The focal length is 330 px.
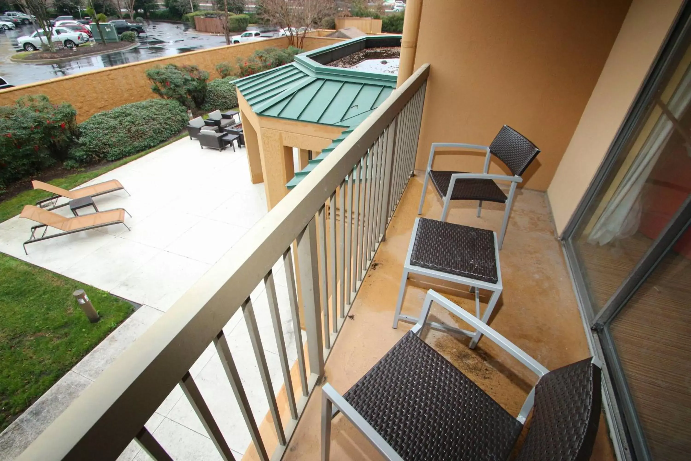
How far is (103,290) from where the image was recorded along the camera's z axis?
5.79 m

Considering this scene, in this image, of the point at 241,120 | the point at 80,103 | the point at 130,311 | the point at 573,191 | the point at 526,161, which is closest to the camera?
the point at 526,161

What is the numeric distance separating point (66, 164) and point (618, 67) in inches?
496

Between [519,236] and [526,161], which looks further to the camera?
[519,236]

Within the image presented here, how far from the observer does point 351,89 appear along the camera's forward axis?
18.2 feet

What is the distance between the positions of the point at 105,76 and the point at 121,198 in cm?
569

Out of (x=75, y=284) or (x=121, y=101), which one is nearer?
(x=75, y=284)

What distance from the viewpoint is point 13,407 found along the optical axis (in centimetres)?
412

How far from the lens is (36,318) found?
5234 millimetres

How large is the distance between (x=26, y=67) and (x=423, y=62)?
22.1 m

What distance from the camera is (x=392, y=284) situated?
2256 mm

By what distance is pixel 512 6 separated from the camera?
278cm

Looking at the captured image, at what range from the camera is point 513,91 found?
10.2 ft

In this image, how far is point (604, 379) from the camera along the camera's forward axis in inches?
63.5

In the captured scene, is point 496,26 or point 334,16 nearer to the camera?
point 496,26

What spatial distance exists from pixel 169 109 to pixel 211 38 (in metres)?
16.4

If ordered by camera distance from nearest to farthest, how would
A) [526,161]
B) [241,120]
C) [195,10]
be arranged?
[526,161] → [241,120] → [195,10]

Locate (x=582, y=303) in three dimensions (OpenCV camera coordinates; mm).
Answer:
(1530, 472, 2104)

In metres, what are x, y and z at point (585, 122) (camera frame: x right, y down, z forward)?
(2.11, -0.95, 2.87)

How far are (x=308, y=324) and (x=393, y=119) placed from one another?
1311 millimetres

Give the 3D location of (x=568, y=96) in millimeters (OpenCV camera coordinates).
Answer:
(2027, -1212, 2959)

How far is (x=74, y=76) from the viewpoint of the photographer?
33.9ft

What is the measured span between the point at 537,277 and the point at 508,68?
6.41 feet
